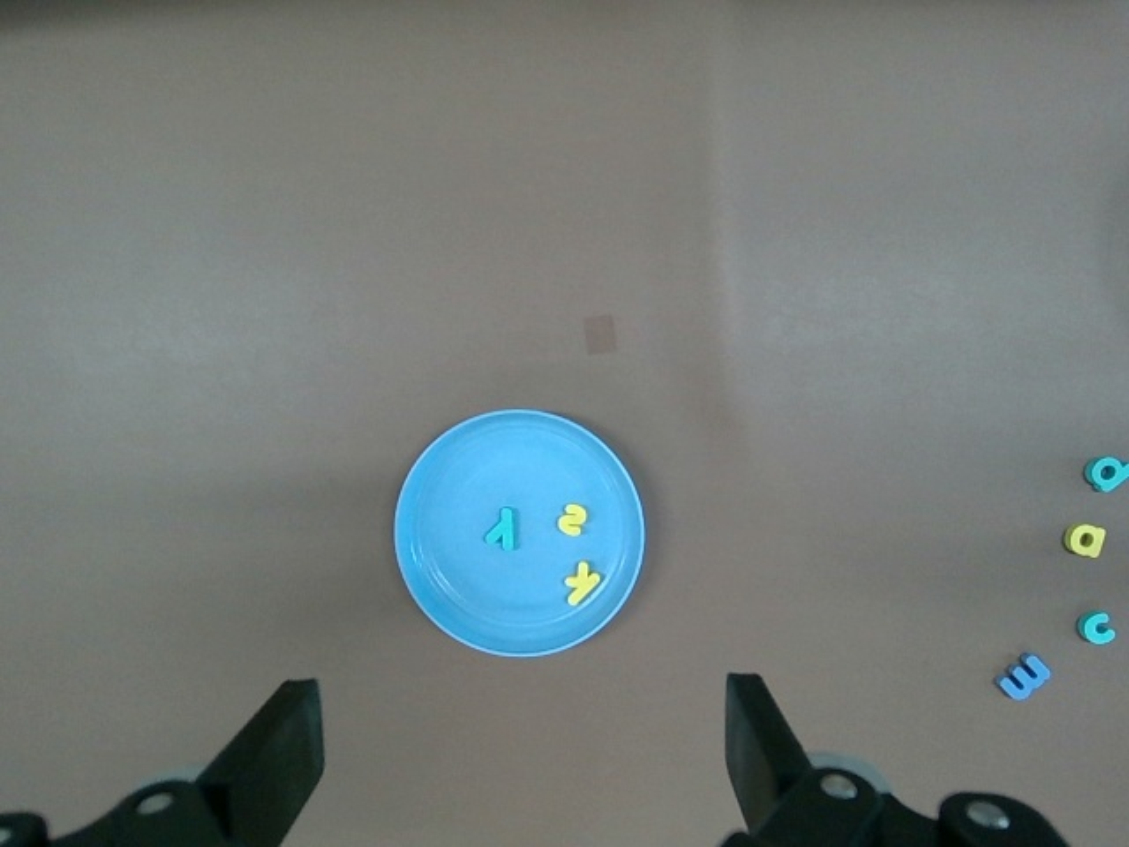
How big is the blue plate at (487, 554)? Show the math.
Actual size ~ 19.8 cm
Edges: (396, 532), (644, 532)
Apparent size = 644 - 396 = 248 px
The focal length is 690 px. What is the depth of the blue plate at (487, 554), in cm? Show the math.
Distance = focal length * actual size / apparent size = 690 * 19.8 / 248 = 55.1 cm
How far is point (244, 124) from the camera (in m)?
0.55
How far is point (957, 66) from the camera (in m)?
0.52
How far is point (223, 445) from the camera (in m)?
0.57
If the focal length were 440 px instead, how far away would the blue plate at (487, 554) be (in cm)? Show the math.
Distance = focal length * actual size / apparent size = 440 * 19.8 / 248 = 35.1 cm
